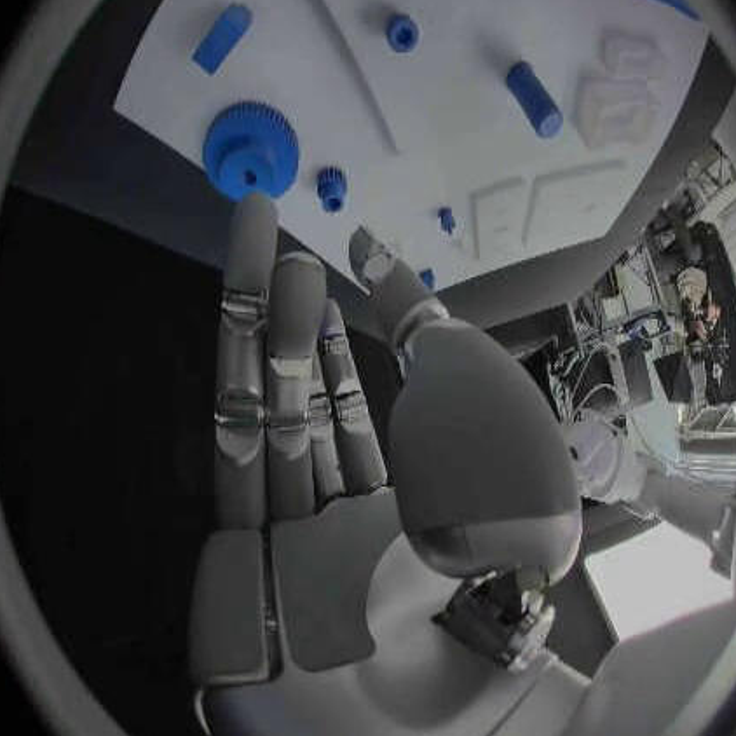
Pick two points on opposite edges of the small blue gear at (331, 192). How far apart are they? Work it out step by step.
Real span ≈ 2.7 cm
Edges: (331, 166), (331, 211)
Span in pixels = 211 − 166 = 45 px
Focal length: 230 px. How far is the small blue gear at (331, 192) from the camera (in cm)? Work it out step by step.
Depth = focal length × real span ÷ span in pixels = 230 × 2.7 ÷ 45 = 13.8 cm
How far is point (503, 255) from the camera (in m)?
0.287
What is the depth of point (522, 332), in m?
1.270
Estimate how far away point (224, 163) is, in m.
0.093
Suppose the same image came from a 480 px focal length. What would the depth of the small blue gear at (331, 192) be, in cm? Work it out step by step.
Depth = focal length × real span ÷ span in pixels = 480 × 2.7 ÷ 45 = 28.8 cm
